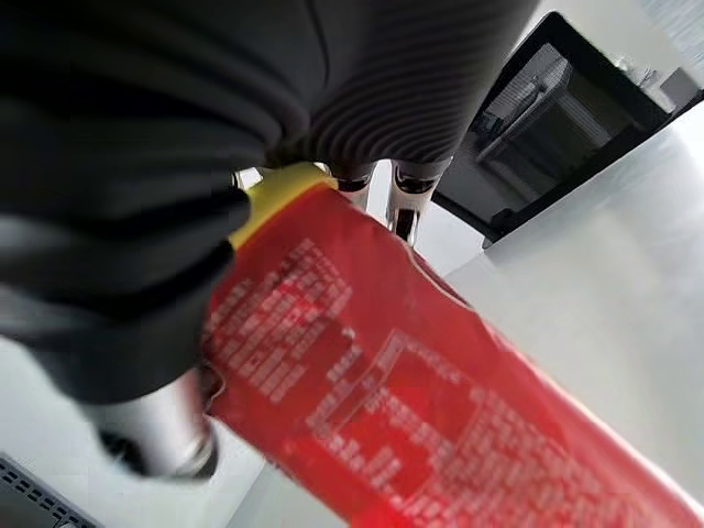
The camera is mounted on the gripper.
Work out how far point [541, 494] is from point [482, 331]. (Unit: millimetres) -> 38mm
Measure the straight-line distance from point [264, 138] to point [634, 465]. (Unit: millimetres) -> 112mm
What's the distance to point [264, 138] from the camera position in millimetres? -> 69mm
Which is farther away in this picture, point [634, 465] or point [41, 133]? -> point [634, 465]
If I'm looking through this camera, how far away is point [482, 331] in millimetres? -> 91mm
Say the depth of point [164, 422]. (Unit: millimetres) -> 68mm
